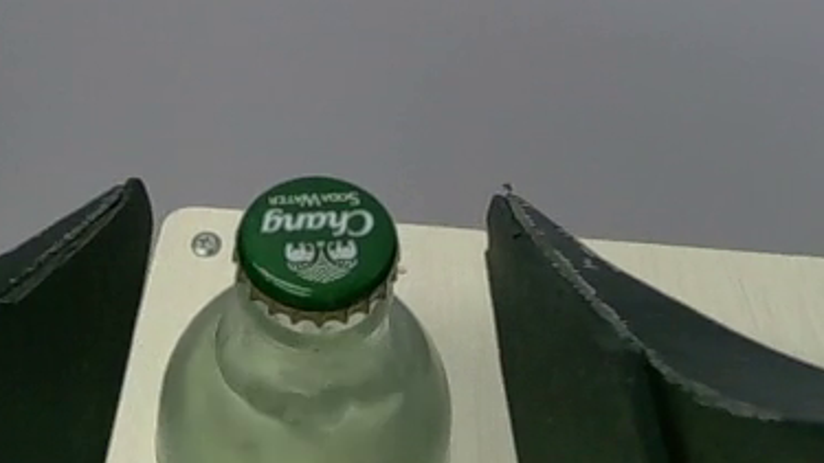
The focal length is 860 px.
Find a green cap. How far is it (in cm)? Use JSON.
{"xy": [317, 244], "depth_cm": 14.0}
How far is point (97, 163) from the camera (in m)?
0.54
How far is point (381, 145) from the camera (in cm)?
49.3
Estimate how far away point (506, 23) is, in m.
0.43
